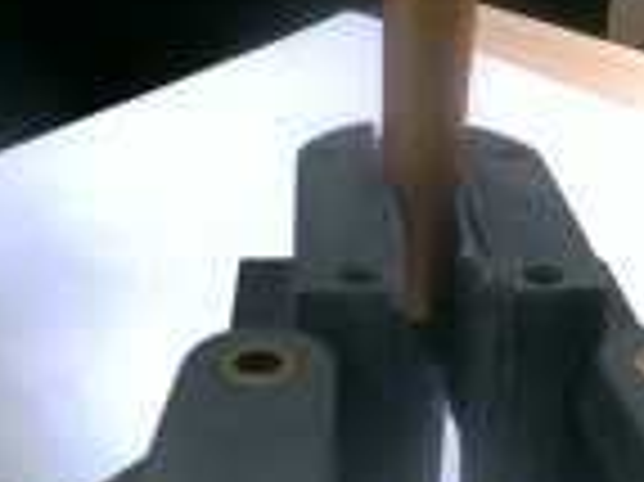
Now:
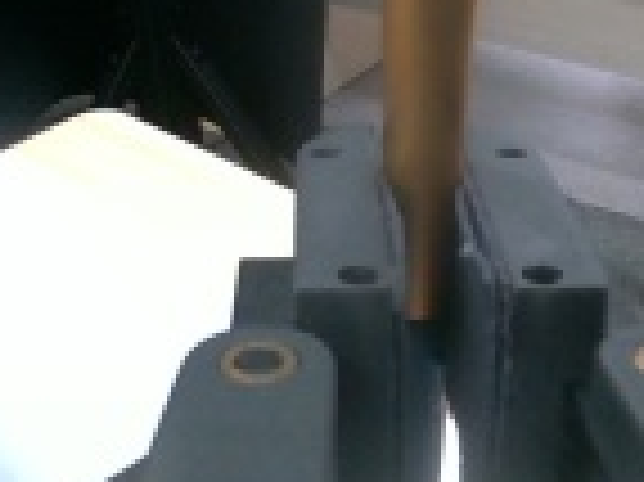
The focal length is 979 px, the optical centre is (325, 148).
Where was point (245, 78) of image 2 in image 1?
hidden
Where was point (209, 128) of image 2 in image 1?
hidden
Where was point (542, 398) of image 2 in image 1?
on the gripper
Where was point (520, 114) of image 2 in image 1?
out of view
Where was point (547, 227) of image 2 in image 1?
on the gripper
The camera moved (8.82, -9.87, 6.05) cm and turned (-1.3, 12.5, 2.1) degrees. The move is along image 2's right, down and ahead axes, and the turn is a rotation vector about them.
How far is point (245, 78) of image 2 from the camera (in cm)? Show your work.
Match in image 1: hidden, so can't triangulate
Depth ≈ 150.9 cm
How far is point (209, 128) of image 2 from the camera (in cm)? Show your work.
Match in image 1: hidden, so can't triangulate
Depth ≈ 159.7 cm
